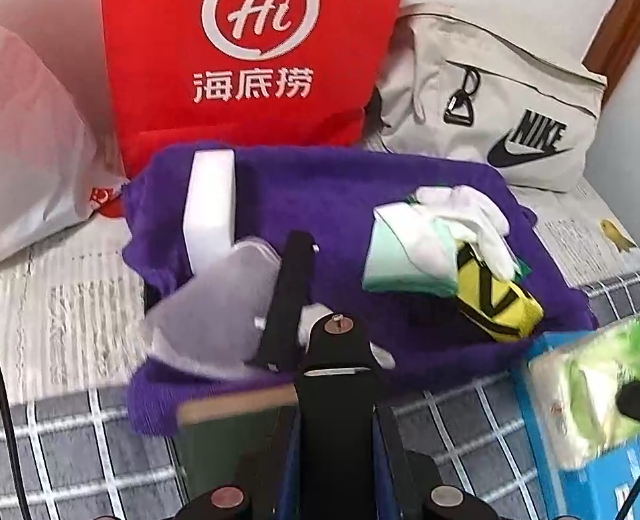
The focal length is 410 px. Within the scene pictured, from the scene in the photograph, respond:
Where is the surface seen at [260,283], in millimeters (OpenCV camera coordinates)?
(-38, 15, 262)

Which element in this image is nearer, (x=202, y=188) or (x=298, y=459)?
(x=298, y=459)

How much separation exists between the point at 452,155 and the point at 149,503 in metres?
0.402

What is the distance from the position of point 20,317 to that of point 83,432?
4.46 inches

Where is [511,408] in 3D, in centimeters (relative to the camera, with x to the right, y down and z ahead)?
(14.4, 10.8, 26.6)

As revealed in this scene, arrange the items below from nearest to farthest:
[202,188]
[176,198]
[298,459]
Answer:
[298,459], [202,188], [176,198]

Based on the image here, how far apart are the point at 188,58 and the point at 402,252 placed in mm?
218

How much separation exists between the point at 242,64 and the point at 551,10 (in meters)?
0.505

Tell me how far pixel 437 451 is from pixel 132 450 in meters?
0.189

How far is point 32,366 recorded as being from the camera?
21.9cm

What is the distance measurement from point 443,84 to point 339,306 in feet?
0.840

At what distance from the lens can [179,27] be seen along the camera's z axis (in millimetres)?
249

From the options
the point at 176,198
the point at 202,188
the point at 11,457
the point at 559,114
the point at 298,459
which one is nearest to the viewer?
the point at 298,459

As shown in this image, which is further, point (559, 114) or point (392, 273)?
point (559, 114)

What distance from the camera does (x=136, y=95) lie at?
282 mm

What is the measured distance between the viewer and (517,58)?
36.6 centimetres

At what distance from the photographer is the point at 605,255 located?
1.388 ft

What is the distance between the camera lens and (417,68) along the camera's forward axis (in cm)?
36.9

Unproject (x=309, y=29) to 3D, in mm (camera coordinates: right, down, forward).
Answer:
(-9, -181, 283)

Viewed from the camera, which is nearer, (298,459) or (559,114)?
(298,459)

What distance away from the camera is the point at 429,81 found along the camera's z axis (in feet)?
1.242

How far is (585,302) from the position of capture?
0.296 m

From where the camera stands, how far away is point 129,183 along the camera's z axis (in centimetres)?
32.9
